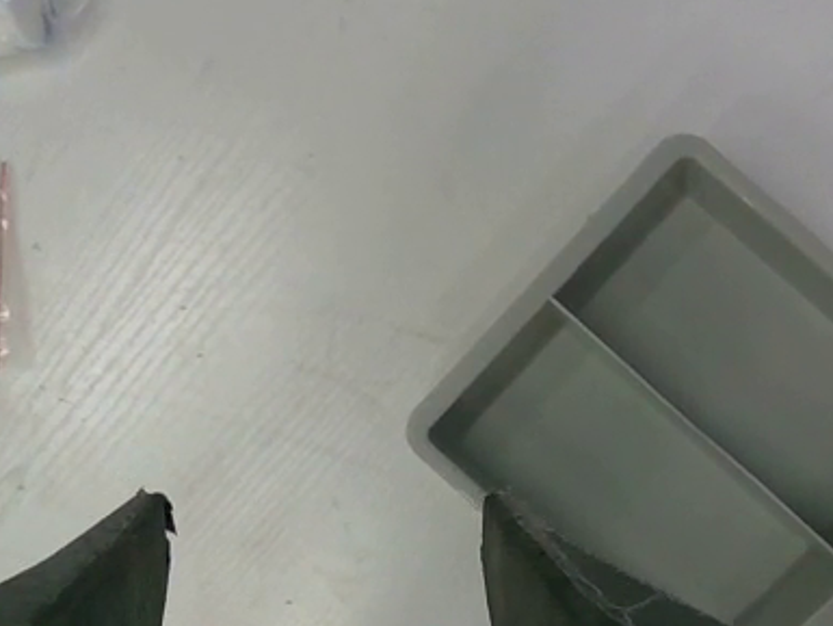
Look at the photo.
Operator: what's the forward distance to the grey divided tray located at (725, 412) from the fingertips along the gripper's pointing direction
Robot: 118 mm.
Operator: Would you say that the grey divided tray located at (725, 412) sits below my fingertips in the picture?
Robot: No.
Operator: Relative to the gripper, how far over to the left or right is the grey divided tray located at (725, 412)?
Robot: Right by 149 mm.
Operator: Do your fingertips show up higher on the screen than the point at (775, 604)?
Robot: Yes.
